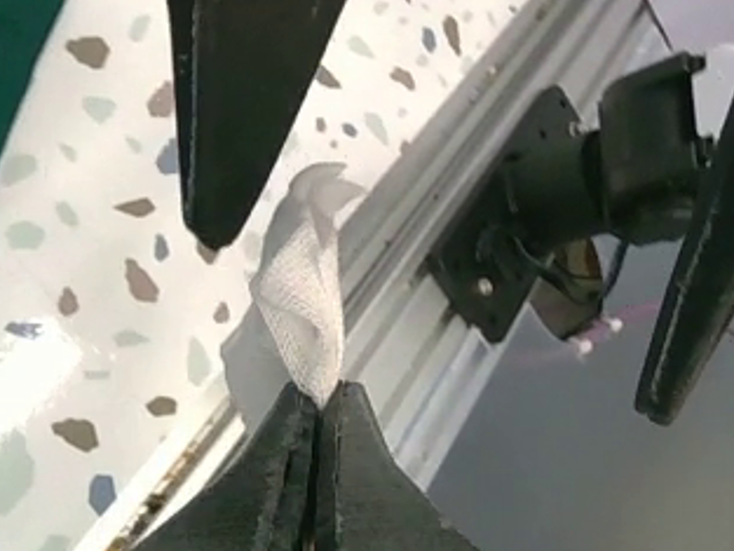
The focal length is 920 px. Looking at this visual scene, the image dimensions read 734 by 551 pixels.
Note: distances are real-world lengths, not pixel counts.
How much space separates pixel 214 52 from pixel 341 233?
32.5 cm

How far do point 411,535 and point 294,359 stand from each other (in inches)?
2.07

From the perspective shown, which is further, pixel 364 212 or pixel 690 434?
pixel 690 434

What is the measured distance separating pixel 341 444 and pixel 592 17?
25.68 inches

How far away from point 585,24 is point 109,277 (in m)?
0.46

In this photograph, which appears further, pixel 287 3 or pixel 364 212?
pixel 364 212

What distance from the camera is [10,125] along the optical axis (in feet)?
1.16

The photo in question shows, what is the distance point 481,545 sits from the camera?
1.636 feet

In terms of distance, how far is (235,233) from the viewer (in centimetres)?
17.3

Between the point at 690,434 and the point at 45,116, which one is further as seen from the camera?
the point at 690,434

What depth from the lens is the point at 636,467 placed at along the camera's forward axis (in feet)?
2.04

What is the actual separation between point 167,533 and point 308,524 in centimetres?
1.5

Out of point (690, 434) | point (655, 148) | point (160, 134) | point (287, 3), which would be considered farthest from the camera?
point (690, 434)

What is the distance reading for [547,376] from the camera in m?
0.57

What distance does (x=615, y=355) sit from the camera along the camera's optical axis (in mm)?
628

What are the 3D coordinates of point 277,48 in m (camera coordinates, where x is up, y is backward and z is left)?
(0.041, -0.165, 0.016)

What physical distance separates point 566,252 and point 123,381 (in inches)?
12.30

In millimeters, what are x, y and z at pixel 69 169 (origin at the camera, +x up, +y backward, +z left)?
(43, -371, 121)

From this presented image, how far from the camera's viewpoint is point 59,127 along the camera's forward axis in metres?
0.37

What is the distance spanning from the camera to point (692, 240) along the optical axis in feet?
0.40

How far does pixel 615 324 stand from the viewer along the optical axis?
24.51 inches

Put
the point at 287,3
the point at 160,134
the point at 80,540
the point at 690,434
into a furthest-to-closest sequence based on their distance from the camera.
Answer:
the point at 690,434 > the point at 160,134 > the point at 80,540 > the point at 287,3

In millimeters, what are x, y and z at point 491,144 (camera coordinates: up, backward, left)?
(83, -572, -78)
